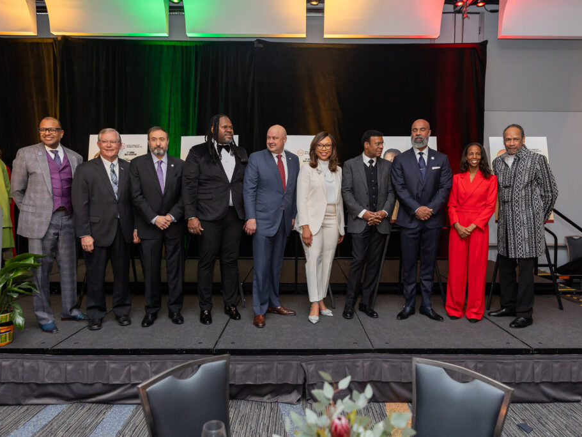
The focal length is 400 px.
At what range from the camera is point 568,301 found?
415 centimetres

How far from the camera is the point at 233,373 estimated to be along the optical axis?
2.71 meters

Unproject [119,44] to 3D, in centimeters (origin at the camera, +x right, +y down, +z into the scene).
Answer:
(-235, -238, 546)

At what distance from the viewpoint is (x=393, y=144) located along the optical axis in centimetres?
509

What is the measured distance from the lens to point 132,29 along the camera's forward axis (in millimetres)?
5024

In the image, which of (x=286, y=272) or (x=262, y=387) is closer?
(x=262, y=387)

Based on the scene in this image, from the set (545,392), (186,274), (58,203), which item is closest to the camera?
(545,392)

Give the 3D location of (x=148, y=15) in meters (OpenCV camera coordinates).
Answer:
(-1.78, -2.55, 4.99)

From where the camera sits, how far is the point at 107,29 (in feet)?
16.5

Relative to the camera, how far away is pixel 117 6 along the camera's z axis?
4952 mm

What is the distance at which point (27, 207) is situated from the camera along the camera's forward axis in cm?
315

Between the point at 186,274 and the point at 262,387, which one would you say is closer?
the point at 262,387

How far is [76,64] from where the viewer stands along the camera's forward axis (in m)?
5.43

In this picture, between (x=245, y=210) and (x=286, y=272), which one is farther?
(x=286, y=272)

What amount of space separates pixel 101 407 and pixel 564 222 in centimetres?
650

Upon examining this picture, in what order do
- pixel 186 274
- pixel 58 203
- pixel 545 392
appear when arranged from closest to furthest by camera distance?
pixel 545 392 < pixel 58 203 < pixel 186 274

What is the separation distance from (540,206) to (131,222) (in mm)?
3462

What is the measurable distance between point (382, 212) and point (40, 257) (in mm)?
2716

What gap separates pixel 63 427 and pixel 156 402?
1.59 m

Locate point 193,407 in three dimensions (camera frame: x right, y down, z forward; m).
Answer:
(-0.35, 0.67, 1.41)

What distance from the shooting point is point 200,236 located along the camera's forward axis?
3.31m

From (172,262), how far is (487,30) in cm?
560

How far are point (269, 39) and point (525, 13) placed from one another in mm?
3334
